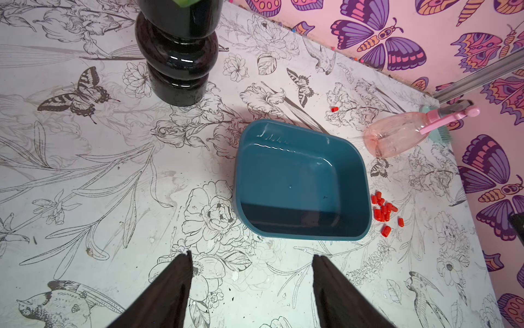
Q1. What is the remaining forward travel for the fingers to reach the dark vase at (177, 41)? Tell me briefly.
A1. 189 millimetres.

Q2. vertical gripper-frame offset to the dark vase at (177, 41)? Tell me briefly.
A2. Looks like 107 millimetres up.

Q3. is the gripper right of the dark vase at (177, 41)
A3. Yep.

